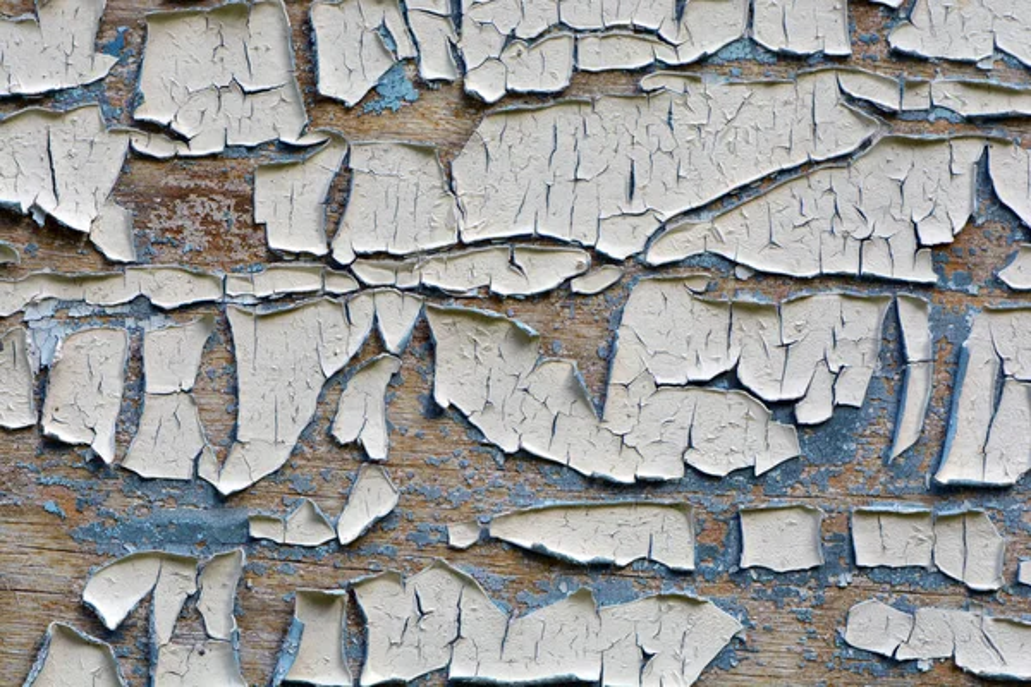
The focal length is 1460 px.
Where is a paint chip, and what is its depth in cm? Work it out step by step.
Pixel: (603, 533)
Opposite edges: (488, 528), (693, 538)
Apparent size = √((693 - 488)² + (538 - 528)²) = 205 px
Real size ≈ 3.9 cm
Distance = focal length × real size / apparent size = 1460 × 3.9 / 205 = 27.8 cm
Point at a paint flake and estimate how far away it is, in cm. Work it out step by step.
Pixel: (641, 158)
Opposite edges: (459, 196), (875, 121)
Apparent size = √((875 - 459)² + (196 - 121)²) = 423 px
Real size ≈ 8.1 cm
Distance = focal length × real size / apparent size = 1460 × 8.1 / 423 = 28.0 cm
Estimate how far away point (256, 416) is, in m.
0.276
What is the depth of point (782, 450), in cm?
27.7
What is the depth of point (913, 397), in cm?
27.6
